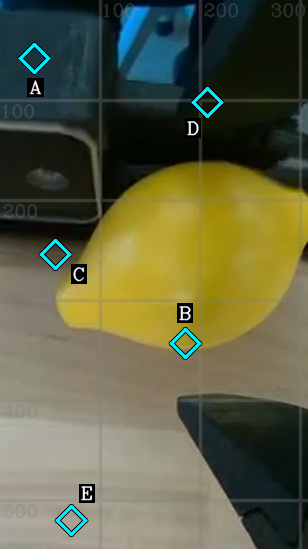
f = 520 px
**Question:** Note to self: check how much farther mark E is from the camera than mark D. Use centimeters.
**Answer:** 3.8 cm

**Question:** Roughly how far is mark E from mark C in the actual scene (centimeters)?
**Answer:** 7.4 cm

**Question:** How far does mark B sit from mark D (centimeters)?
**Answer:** 5.4 cm

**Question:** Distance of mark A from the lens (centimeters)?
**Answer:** 9.9 cm

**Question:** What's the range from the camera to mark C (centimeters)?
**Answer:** 15.1 cm

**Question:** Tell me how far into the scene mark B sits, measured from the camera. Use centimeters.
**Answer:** 12.2 cm

